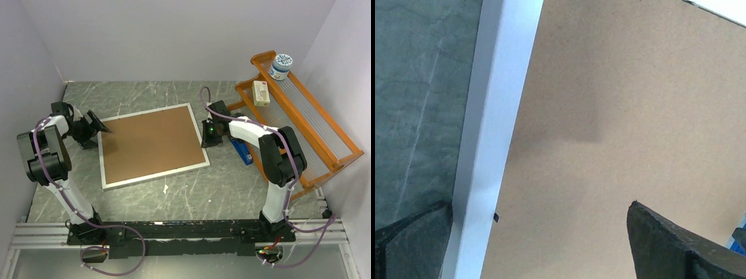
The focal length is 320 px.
Is the gripper more to the left than the board at column 651, row 136 is?
=> yes
How far does the hand have to reach forward to get level with the board at column 651, row 136?
=> about 3in
